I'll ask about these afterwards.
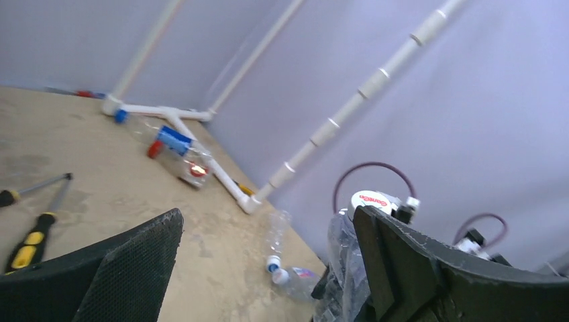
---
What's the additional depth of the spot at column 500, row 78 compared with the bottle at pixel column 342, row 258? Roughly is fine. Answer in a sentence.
The extra depth of the spot at column 500, row 78 over the bottle at pixel column 342, row 258 is 0.45 m.
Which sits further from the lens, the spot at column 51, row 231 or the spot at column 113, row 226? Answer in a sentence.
When the spot at column 113, row 226 and the spot at column 51, row 231 are compared by camera distance, the farther is the spot at column 113, row 226.
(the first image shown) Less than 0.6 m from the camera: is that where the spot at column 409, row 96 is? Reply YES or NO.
NO
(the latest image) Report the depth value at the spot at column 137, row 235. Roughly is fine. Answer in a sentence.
The camera sees the spot at column 137, row 235 at a depth of 0.10 m.
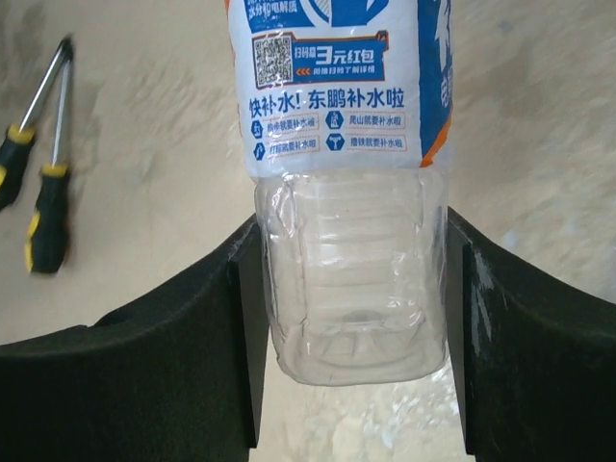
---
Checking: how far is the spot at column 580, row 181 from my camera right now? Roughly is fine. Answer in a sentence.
The spot at column 580, row 181 lies at roughly 0.19 m from the camera.
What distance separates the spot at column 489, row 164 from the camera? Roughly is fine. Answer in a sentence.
The range from the camera to the spot at column 489, row 164 is 0.22 m.
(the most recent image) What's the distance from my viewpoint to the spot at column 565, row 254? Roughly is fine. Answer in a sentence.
The camera sees the spot at column 565, row 254 at a depth of 0.20 m.
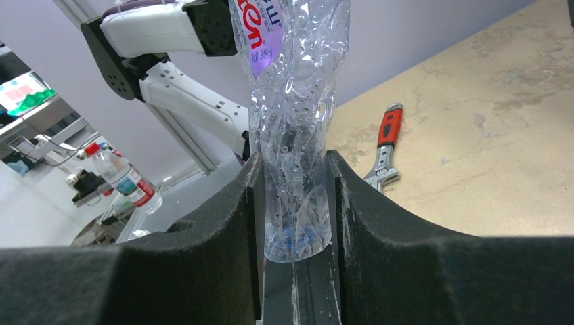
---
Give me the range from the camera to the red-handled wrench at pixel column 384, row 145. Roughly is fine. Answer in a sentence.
The estimated depth of the red-handled wrench at pixel column 384, row 145 from the camera is 0.48 m.
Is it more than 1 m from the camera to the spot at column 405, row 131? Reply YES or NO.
NO
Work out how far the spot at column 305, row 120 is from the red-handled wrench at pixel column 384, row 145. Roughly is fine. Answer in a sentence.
distance from the spot at column 305, row 120 to the red-handled wrench at pixel column 384, row 145 is roughly 0.39 m
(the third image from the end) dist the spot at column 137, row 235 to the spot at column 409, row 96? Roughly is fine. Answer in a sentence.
Going straight from the spot at column 137, row 235 to the spot at column 409, row 96 covers 0.80 m.
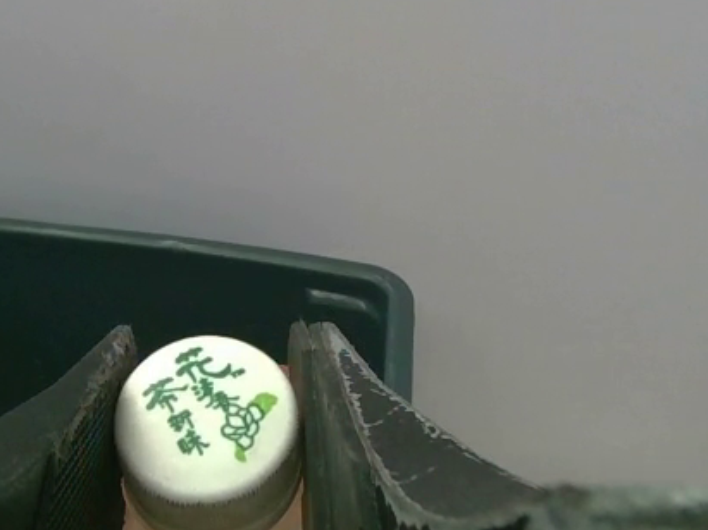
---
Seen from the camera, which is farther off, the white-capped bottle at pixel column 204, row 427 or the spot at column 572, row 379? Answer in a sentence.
Of the white-capped bottle at pixel column 204, row 427 and the spot at column 572, row 379, the more distant from the viewpoint is the spot at column 572, row 379.
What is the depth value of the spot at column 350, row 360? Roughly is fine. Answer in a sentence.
The camera sees the spot at column 350, row 360 at a depth of 0.12 m.
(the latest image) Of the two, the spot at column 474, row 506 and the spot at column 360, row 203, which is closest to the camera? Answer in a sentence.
Between the spot at column 474, row 506 and the spot at column 360, row 203, the one closer to the camera is the spot at column 474, row 506.
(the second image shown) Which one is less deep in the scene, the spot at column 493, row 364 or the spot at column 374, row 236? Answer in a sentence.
For the spot at column 493, row 364 versus the spot at column 374, row 236, closer to the camera is the spot at column 493, row 364.
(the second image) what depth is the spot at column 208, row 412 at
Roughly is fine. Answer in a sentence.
The spot at column 208, row 412 is at a depth of 0.09 m.
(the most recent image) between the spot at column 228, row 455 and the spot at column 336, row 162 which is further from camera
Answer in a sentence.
Between the spot at column 228, row 455 and the spot at column 336, row 162, the object deeper in the scene is the spot at column 336, row 162.
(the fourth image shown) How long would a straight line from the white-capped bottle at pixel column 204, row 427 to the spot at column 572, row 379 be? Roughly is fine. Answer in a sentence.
The spot at column 572, row 379 lies at a distance from the white-capped bottle at pixel column 204, row 427 of about 0.40 m.
